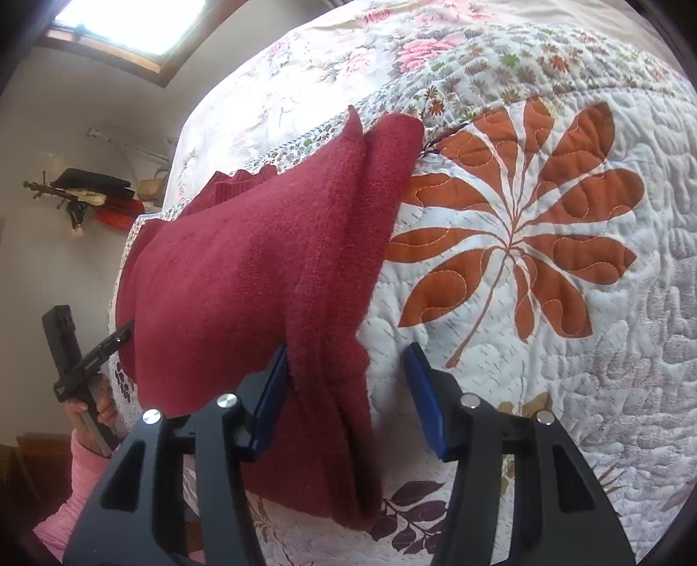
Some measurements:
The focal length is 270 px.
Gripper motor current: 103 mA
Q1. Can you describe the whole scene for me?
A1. A folded dark red knitted garment lies on a bed with a quilted, leaf-patterned cover, in front of the gripper's dark jaws. At the left, a person in a pink sleeve holds a black device, and some items hang near the pale wall behind. A bright window is visible at the top left.

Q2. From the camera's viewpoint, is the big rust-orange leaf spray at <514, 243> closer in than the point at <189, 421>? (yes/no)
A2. no

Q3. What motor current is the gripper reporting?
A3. 103 mA

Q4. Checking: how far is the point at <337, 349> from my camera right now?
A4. around 102 millimeters

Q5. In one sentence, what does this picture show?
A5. A gripper is positioned over a bed where a piece of folded clothing lies on a patterned quilt, with a person's hand holding a device nearby.

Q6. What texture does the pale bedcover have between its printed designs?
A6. It has a puffy, quilted texture with curving stitched lines.

